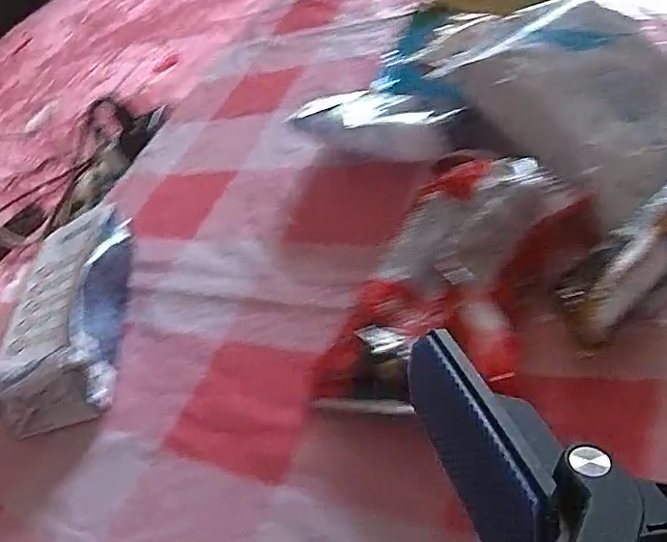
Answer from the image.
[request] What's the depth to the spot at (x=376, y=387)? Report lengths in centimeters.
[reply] 18.7 cm
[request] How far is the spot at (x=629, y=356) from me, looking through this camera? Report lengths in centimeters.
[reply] 17.7 cm
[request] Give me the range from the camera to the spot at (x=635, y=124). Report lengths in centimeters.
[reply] 20.2 cm
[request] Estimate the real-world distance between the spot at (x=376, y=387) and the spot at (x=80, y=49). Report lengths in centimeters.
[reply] 113.8 cm
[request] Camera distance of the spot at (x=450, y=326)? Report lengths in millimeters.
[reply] 184 mm
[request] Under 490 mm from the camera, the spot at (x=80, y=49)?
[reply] No
